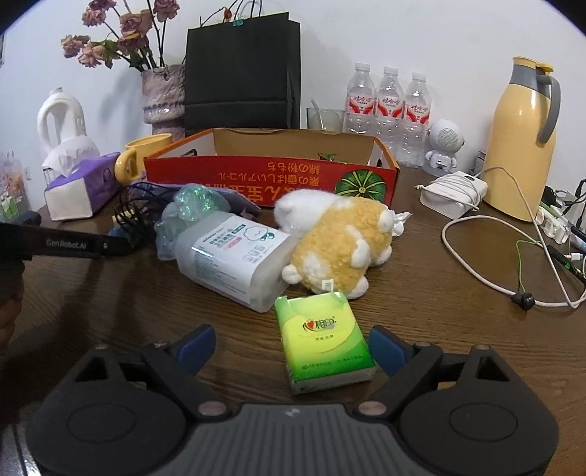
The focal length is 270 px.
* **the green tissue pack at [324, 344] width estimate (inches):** 1.9
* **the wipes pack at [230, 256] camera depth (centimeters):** 18.4
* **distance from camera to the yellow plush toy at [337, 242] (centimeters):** 18.7
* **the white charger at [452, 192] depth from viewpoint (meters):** 0.339
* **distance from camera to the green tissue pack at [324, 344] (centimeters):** 15.2
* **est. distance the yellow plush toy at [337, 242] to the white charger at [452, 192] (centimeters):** 26.8
